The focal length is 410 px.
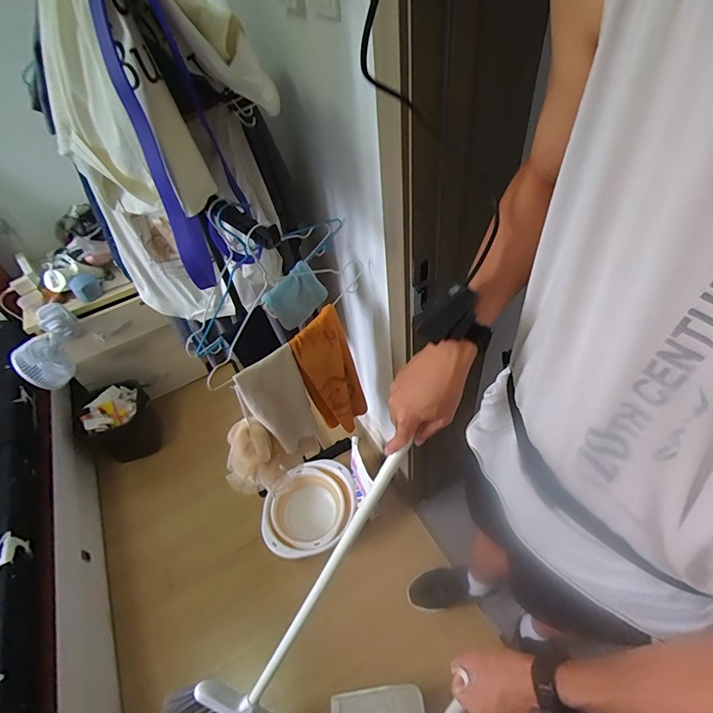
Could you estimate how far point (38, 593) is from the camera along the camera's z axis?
3.311 feet

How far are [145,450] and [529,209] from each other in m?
1.624

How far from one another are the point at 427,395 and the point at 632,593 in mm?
307

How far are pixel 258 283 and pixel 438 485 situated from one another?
921mm

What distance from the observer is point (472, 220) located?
2.184 ft

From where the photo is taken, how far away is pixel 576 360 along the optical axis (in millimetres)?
343

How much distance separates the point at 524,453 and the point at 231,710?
2.307 feet

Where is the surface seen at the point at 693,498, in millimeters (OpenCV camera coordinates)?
(233, 98, 281)

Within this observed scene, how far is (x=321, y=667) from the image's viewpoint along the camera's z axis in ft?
3.649

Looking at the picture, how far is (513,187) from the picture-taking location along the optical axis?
0.447m

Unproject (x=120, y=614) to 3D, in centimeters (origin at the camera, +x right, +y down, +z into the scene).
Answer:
(-70.9, 77.6, 122.2)

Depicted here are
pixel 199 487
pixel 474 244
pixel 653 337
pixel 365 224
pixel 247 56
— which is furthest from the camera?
pixel 199 487

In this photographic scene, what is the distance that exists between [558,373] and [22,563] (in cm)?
129.0

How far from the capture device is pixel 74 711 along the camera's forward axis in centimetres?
101.8

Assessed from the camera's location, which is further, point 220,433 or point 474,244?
point 220,433

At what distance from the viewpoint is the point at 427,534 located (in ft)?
4.435

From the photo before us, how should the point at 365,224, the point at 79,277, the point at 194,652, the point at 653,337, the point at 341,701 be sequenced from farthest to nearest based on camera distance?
1. the point at 79,277
2. the point at 194,652
3. the point at 341,701
4. the point at 365,224
5. the point at 653,337

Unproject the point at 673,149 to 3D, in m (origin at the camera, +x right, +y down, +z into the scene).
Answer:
(0.169, -0.110, 0.217)

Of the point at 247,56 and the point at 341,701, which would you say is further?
the point at 341,701

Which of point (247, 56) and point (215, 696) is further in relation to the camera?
point (215, 696)

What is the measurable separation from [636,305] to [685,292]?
0.107ft

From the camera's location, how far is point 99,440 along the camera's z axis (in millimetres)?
1439

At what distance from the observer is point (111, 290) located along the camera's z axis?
56.21 inches
